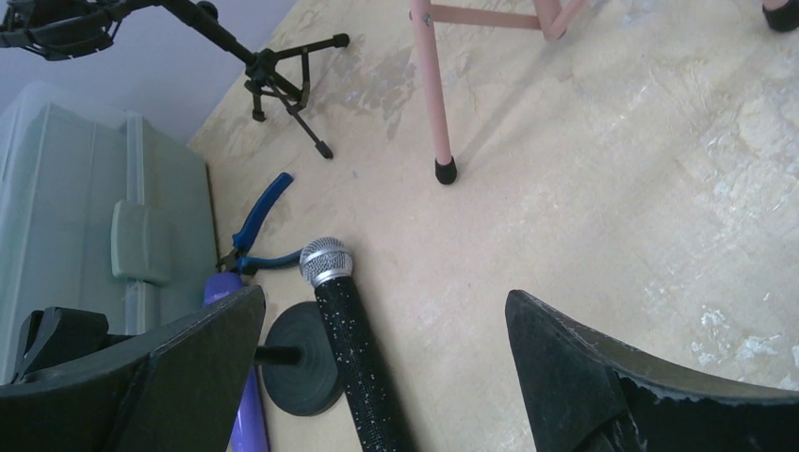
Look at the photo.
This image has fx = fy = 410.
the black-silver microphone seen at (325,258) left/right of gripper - left
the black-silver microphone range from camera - 37.5 cm
